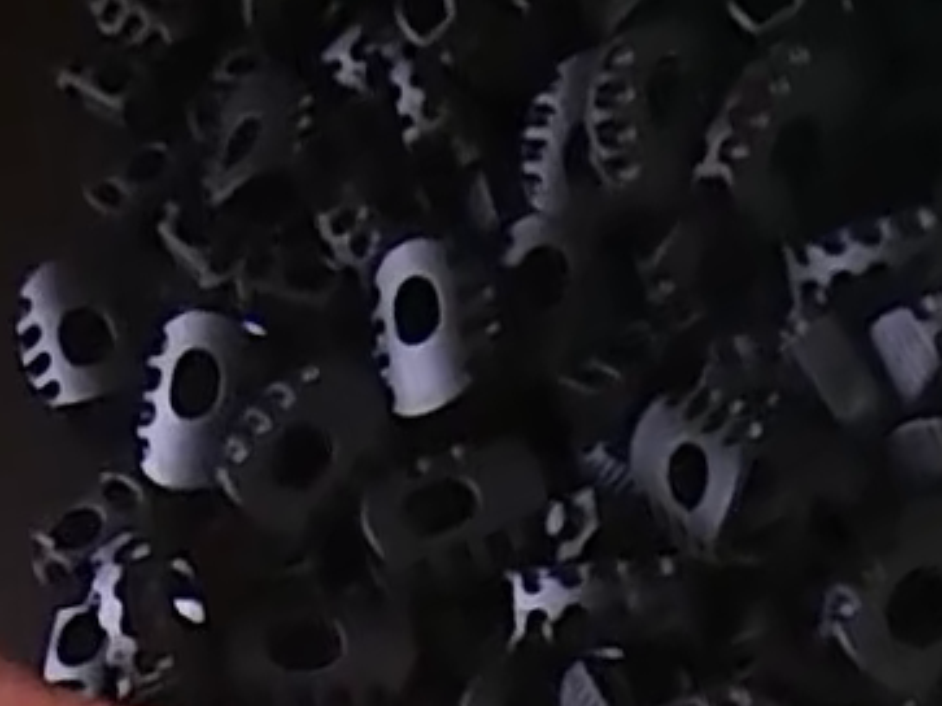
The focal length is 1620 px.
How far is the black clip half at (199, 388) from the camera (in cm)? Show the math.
Edge pixels: (216, 310), (157, 485)
Physical size ≈ 2.2 cm
Size in the image = sqrt((216 - 157)^2 + (485 - 310)^2) = 185 px
Depth = focal length * physical size / size in the image = 1620 * 2.2 / 185 = 19.3 cm
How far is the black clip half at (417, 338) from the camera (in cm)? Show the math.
Edge pixels: (404, 241), (433, 413)
Physical size ≈ 2.0 cm
Size in the image = sqrt((433 - 404)^2 + (413 - 241)^2) = 174 px
Depth = focal length * physical size / size in the image = 1620 * 2.0 / 174 = 18.6 cm
